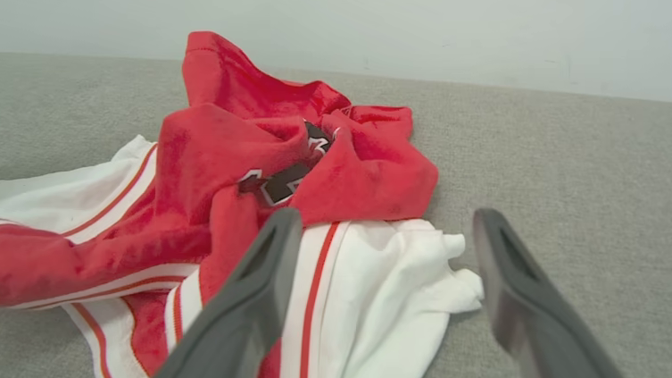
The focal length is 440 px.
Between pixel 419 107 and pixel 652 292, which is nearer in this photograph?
pixel 652 292

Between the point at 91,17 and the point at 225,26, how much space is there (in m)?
0.229

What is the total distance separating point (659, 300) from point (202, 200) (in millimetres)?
250

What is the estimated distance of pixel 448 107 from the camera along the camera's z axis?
1.285 ft

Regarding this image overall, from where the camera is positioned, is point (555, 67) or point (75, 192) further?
point (555, 67)

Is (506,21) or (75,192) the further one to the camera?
(506,21)

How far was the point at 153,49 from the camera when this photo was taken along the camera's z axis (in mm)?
717

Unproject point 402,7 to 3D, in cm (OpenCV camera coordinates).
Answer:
(8.7, -23.8, 56.8)

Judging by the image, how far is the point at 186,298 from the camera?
203mm

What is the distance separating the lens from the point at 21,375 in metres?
0.221

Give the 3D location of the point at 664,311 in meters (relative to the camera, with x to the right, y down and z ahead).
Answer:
(0.176, 0.066, 0.213)

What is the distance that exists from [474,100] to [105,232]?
31.6 centimetres

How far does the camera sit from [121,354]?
21.8cm

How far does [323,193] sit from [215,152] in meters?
0.058

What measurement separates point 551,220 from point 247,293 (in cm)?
24.0

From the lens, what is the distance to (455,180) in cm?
29.9

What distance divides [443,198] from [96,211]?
21.9 centimetres

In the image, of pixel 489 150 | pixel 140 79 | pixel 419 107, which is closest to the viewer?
pixel 489 150

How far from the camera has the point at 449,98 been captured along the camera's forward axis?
1.332 ft

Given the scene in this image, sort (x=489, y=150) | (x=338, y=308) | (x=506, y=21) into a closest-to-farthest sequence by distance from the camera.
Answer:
(x=338, y=308) → (x=489, y=150) → (x=506, y=21)

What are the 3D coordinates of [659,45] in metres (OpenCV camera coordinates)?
(0.402, -0.180, 0.500)

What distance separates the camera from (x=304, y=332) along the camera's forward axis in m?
0.204

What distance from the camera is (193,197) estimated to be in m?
0.228
